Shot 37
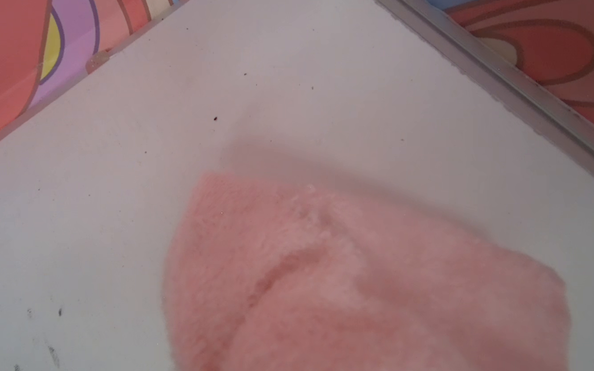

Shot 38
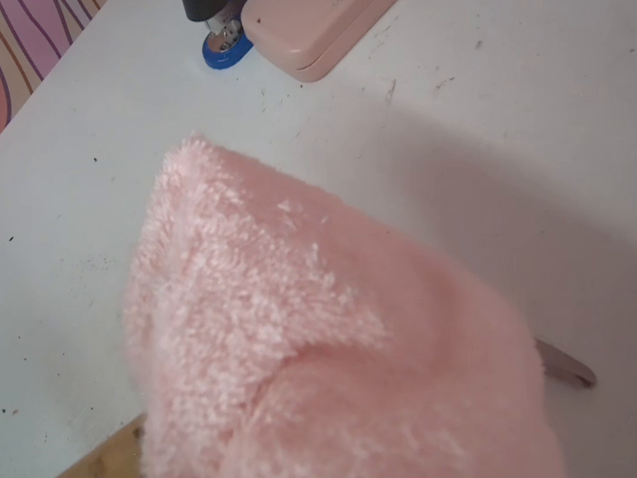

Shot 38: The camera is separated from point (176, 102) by 11.6 inches.
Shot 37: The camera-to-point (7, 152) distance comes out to 8.0 inches.
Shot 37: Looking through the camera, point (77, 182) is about 7.4 inches away.
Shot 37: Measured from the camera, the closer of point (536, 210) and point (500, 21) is point (536, 210).
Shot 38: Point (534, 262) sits 8.0 inches from the camera.
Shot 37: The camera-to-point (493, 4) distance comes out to 9.2 inches.
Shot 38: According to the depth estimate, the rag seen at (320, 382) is 2.2 inches from the camera.
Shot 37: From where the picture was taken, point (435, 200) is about 6.6 inches away.
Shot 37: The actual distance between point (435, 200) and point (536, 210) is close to 1.7 inches.
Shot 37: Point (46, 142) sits 8.0 inches from the camera.
